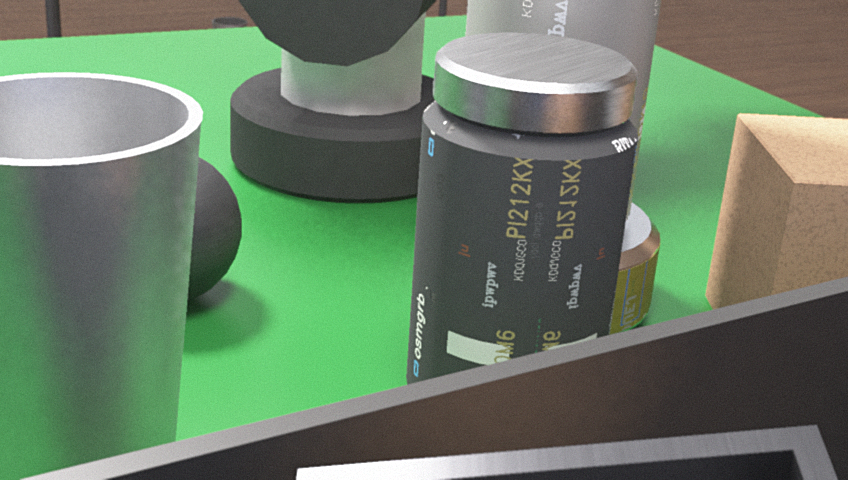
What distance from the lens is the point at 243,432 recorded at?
0.223 metres

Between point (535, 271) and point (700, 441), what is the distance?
139 millimetres

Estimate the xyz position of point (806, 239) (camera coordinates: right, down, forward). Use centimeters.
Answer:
(12.3, 0.0, 37.5)

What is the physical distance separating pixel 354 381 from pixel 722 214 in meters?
0.158

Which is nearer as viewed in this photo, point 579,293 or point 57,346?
point 57,346

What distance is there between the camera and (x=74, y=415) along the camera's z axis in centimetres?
27.7

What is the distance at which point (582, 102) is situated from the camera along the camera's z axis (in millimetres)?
313

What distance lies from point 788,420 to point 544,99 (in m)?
0.106

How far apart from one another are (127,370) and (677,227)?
0.309 metres

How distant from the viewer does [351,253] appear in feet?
1.565

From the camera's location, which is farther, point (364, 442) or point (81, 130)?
point (81, 130)

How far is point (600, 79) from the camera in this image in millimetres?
317

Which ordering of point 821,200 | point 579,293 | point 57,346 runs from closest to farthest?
point 57,346
point 579,293
point 821,200

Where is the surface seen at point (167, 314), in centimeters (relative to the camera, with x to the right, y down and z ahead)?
(-6.2, 1.8, 28.3)

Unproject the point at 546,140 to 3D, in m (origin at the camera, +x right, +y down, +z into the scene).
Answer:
(0.033, -0.027, 0.317)

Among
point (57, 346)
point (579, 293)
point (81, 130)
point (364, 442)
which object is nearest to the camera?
point (364, 442)

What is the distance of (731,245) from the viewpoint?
1.408 feet

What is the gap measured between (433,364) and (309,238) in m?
0.149

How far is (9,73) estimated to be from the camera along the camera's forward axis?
2.205 feet

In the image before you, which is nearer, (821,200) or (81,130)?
(81,130)

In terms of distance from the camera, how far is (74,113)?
30.5 cm

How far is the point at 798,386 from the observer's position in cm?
30.3

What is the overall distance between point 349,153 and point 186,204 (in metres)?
0.238
